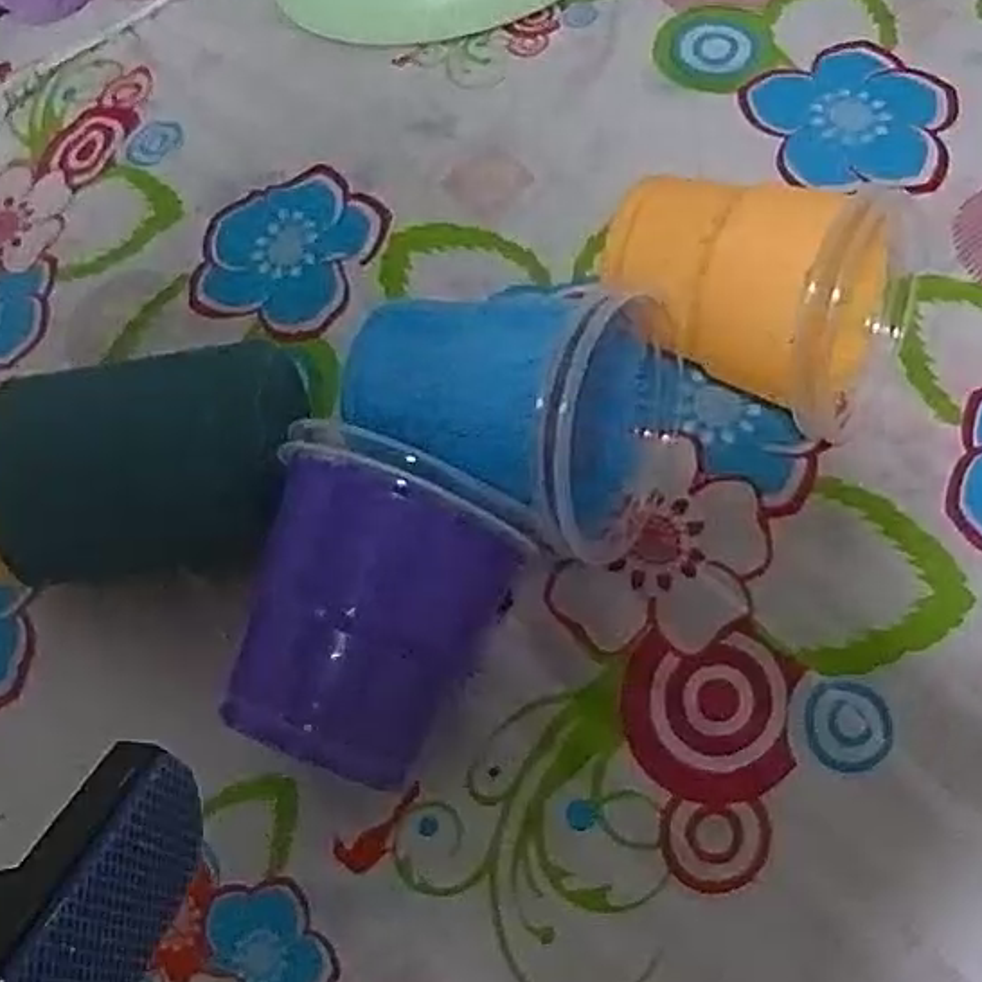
(1) If every pixel's x is replaced by the image width minus x, which side of the orange cup @ (x=785, y=290) does the purple cup @ (x=394, y=565) land on, right or left?
Solution: right
(2) From the camera's view, would pushing the blue cup @ (x=544, y=394) on its left side make it slide toward the purple cup @ (x=394, y=565)?
Solution: no
(3) Along the camera's left-right direction, which way would the orange cup @ (x=785, y=290) have to move to get closer to the blue cup @ (x=544, y=394): left or right?
Solution: left
